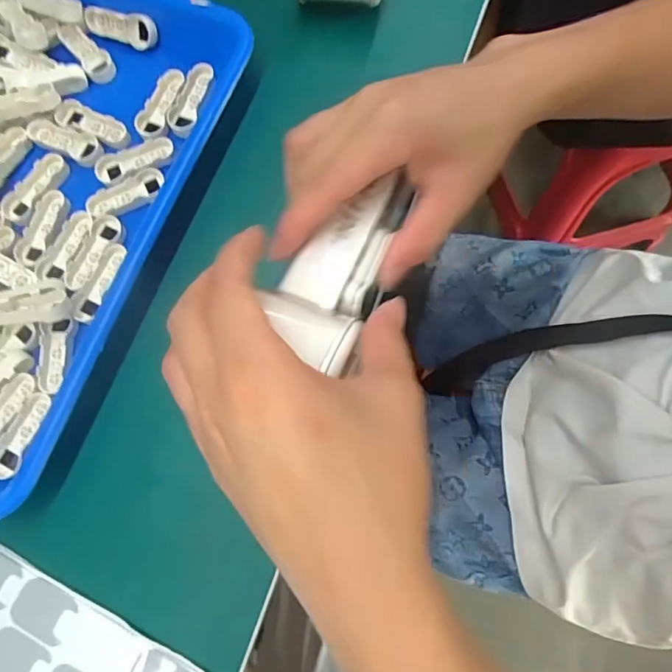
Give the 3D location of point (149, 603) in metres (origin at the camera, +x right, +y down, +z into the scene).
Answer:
(-0.101, 0.145, 0.263)

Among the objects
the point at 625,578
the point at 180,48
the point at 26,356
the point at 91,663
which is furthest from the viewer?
the point at 625,578

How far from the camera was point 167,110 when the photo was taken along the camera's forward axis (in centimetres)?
31.2

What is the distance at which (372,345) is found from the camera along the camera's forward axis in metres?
0.194

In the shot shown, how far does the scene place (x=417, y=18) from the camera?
0.337 meters

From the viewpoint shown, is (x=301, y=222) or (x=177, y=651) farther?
(x=177, y=651)

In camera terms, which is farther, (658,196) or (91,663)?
(658,196)

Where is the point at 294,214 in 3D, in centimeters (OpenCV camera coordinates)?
(-1.9, -5.6, 22.6)

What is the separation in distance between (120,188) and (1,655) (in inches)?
10.55

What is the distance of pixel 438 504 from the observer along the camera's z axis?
0.423 metres

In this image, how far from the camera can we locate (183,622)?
0.261 metres

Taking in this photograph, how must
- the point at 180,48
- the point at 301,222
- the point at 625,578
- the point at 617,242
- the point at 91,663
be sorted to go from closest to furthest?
the point at 301,222 < the point at 91,663 < the point at 180,48 < the point at 625,578 < the point at 617,242

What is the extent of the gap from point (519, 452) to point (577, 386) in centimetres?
7.5

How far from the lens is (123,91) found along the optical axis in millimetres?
337

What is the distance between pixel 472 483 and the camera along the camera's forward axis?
0.423m

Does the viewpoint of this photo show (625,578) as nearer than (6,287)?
No

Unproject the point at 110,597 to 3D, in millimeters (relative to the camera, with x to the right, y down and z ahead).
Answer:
(-122, 141, 262)

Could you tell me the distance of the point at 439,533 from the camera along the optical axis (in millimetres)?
431

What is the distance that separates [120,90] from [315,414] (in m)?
0.301

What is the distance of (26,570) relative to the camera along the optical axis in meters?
0.265

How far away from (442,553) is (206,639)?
0.248 m

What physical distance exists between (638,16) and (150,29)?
293 mm

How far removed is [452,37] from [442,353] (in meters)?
0.286
